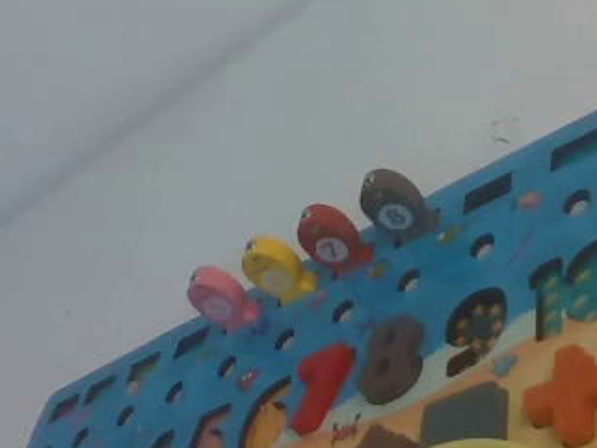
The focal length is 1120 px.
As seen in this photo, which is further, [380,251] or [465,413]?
[380,251]

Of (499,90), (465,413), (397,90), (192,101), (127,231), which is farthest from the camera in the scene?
(192,101)

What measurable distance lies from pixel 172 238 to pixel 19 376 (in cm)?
14.0

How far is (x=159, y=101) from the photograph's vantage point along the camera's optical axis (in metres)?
0.887

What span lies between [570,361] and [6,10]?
0.587 metres

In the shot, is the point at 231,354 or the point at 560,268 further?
the point at 231,354

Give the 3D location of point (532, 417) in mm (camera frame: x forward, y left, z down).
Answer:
(378, -78, 64)

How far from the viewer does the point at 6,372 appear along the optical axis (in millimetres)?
776

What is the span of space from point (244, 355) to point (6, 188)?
0.470 meters

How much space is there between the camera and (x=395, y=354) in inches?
17.90

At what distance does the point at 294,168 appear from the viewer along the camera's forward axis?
66.8 centimetres

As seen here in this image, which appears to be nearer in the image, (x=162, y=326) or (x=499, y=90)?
(x=499, y=90)

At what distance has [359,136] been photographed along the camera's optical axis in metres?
0.633

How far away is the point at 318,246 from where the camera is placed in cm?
52.5

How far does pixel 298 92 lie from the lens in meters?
0.744

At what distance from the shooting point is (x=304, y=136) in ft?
2.258

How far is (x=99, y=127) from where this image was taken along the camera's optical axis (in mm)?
912

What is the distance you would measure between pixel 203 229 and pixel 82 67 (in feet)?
0.778

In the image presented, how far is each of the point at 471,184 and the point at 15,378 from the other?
38.1cm

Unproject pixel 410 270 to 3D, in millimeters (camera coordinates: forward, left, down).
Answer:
(498, -49, 21)

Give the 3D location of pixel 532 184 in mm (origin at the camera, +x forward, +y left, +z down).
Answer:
(476, -99, -17)

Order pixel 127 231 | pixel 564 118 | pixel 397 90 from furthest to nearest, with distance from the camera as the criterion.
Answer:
pixel 127 231 → pixel 397 90 → pixel 564 118

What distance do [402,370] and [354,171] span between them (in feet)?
0.611
